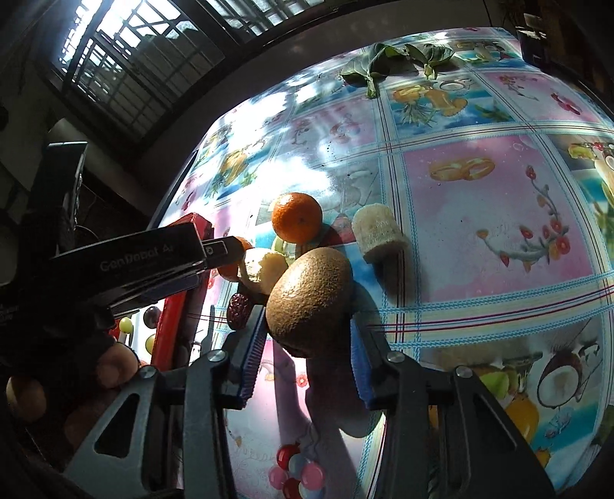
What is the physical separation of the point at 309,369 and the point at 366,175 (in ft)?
0.499

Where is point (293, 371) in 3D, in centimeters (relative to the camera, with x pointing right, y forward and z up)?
(-0.7, 13.4, -7.4)

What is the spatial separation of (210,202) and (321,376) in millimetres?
282

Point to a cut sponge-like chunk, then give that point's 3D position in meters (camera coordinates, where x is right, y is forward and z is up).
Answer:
(378, 234), at (0.040, 0.122, 0.010)

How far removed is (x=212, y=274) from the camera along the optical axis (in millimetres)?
228

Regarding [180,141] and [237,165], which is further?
[180,141]

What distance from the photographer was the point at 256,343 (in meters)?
0.092

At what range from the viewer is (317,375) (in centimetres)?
12.6

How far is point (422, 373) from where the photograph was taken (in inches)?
2.47

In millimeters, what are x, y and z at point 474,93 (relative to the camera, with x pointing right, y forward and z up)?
(187, 161, 176)

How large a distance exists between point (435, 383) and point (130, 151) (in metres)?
2.321

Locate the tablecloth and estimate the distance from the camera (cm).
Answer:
(499,230), 10.5 cm

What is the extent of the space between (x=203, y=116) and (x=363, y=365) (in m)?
1.623

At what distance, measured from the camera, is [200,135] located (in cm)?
135.4

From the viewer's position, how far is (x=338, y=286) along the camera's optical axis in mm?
112

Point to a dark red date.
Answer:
(240, 310)

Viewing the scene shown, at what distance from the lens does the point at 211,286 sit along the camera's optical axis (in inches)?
8.64

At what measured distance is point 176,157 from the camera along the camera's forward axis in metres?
1.497

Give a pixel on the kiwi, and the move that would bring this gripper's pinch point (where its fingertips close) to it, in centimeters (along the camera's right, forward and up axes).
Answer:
(310, 301), offset (0.1, -2.6, 1.5)

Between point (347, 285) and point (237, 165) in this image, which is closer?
point (347, 285)

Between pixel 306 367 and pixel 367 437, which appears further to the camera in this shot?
pixel 306 367
